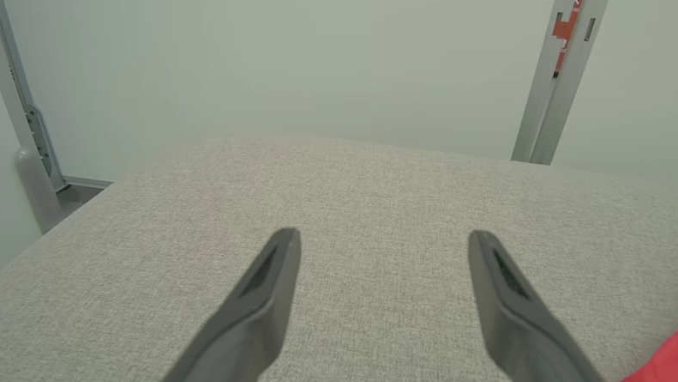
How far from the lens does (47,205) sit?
0.763 m

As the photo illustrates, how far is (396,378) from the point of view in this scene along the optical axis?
0.213 m

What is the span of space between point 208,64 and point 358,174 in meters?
0.517

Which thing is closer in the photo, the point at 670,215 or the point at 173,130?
the point at 670,215

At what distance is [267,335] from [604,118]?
0.804 metres

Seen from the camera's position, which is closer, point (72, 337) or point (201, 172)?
point (72, 337)

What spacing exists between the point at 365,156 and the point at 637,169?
593mm

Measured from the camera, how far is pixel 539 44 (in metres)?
0.676

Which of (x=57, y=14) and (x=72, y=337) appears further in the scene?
(x=57, y=14)

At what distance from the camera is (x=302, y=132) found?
82.8 cm

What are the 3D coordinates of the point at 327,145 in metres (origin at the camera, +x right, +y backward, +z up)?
(-0.012, -0.482, 0.051)

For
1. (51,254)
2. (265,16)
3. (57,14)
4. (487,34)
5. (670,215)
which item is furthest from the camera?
(57,14)

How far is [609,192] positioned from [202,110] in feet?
2.347

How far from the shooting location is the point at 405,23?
2.306 feet

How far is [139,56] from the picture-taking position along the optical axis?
81.8 cm

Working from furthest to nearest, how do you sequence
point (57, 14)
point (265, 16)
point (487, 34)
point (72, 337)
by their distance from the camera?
point (57, 14) → point (265, 16) → point (487, 34) → point (72, 337)

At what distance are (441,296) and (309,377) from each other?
3.92 inches

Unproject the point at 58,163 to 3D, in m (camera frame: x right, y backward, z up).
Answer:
(-0.624, -0.975, 0.061)

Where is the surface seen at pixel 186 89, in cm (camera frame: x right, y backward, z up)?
(-28.9, -83.3, 19.2)

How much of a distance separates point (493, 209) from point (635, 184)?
0.681 feet

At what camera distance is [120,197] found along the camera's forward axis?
383mm

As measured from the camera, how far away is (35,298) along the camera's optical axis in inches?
10.52

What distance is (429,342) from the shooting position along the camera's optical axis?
231mm
